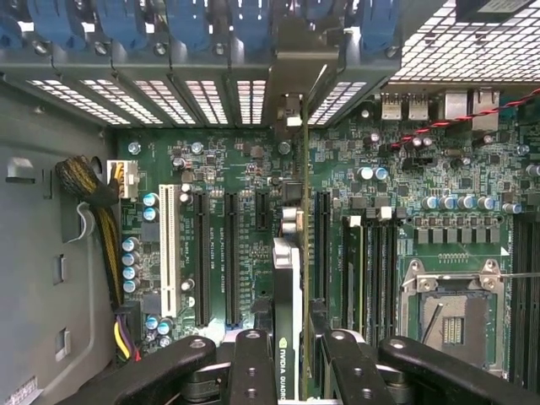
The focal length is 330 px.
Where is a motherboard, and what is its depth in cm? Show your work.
Position in the image: (409, 234)
Edges: (123, 249), (513, 245)
Span in pixels = √((513 - 123)² + (249 - 245)²) = 390 px
True span ≈ 27.2 cm
Depth = focal length × true span / span in pixels = 330 × 27.2 / 390 = 23.0 cm
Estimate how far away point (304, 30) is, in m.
0.11
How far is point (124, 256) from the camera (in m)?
0.22
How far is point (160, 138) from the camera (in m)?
0.22
